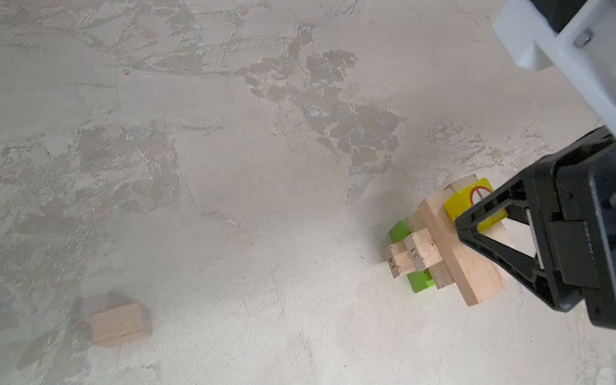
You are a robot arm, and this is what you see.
Give the depth of the spot at [599, 304] relative to the camera.
[A] 6.3cm
[B] 3.1cm
[C] 1.5cm
[D] 13.0cm
=> [D]
Tell me the distance from the viewpoint to the spot at [248, 222].
[A] 54.5cm
[B] 20.7cm
[C] 12.8cm
[D] 33.6cm
=> [D]
Which one is closer to the lens, the spot at [155, 360] or the spot at [414, 18], in this image?
[A] the spot at [414, 18]
[B] the spot at [155, 360]
=> [B]
What distance is there between the spot at [258, 308] and the spot at [45, 298]?
[A] 21.0cm
[B] 14.9cm
=> [B]
please estimate depth for the spot at [346, 294]
[A] 54.0cm
[B] 32.1cm
[C] 91.0cm
=> [B]
Is the spot at [45, 298] less than 18cm out from the lens?
[A] No
[B] Yes
=> [A]
